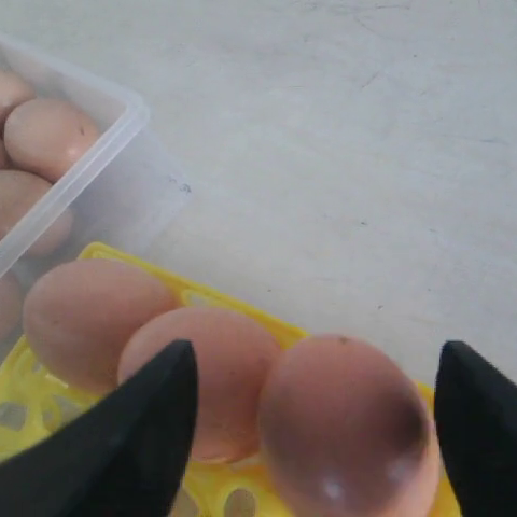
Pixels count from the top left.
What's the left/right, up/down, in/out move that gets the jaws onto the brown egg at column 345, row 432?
Head 5 millimetres to the right, 2 millimetres down and 15 millimetres back.
